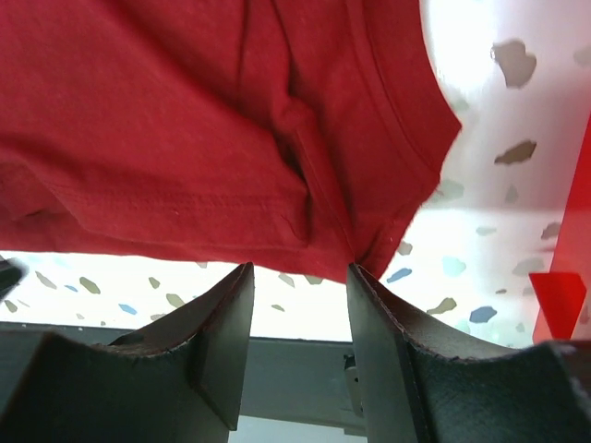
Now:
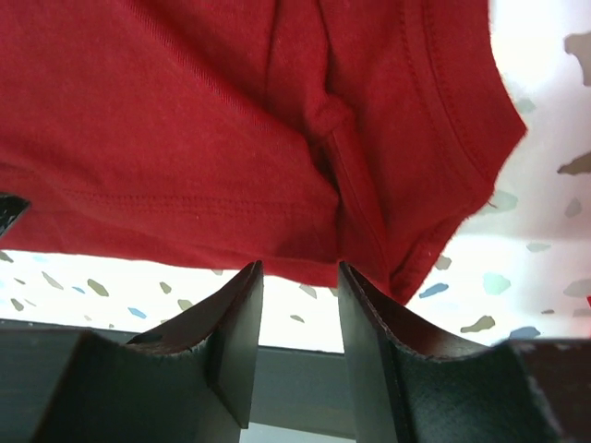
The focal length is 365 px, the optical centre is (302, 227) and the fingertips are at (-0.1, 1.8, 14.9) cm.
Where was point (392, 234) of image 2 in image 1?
[356, 223]
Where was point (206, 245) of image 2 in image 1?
[189, 239]
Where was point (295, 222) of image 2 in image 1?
[269, 213]
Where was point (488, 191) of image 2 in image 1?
[435, 180]
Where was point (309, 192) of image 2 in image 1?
[281, 185]
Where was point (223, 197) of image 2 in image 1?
[204, 192]
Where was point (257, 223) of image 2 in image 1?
[235, 216]
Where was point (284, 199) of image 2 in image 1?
[259, 192]
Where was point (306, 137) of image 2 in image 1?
[273, 134]
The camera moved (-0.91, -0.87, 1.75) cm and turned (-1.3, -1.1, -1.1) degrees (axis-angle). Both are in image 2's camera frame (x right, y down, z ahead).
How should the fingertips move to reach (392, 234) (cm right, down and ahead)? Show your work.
Same point in image 1: (356, 223)
Lens distortion: small
Corrected for the turn = (356, 223) rotated by (1.3, 1.1, 1.1) degrees = (363, 216)
Parallax in x = 363 - 392 = -29 px
Pixels from centre = 363 - 302 = 61 px
Depth = (focal length · move right - pixels from centre · move ahead) / parallax = (365 · (-0.91) - 61 · 1.75) / (-29) = (-332.15 - 106.75) / (-29) = -438.9 / (-29) = 15.1 cm
Right of the camera = (x - centre x) · depth / focal length = (392 - 302) · 15.1 / 365 = 3.7 cm
Down from the camera = (y - centre y) · depth / focal length = (234 - 227) · 15.1 / 365 = 0.3 cm
Offset = (right, down, depth) - fingertips = (3.7, 0.3, 15.1) - (-0.1, 1.8, 14.9) = (3.8, -1.5, 0.2) cm
Between the fingers? maybe
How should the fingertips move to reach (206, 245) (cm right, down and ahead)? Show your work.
Same point in image 1: (189, 239)
Lens distortion: small, but the point shifts too little to triangulate reliably
Depth ≈ 18.2 cm
Right of the camera = (x - centre x) · depth / focal length = (206 - 302) · 18.2 / 365 = -4.8 cm
Down from the camera = (y - centre y) · depth / focal length = (245 - 227) · 18.2 / 365 = 0.9 cm
Offset = (right, down, depth) - fingertips = (-4.8, 0.9, 18.2) - (-0.1, 1.8, 14.9) = (-4.7, -0.9, 3.3) cm
Between the fingers? no
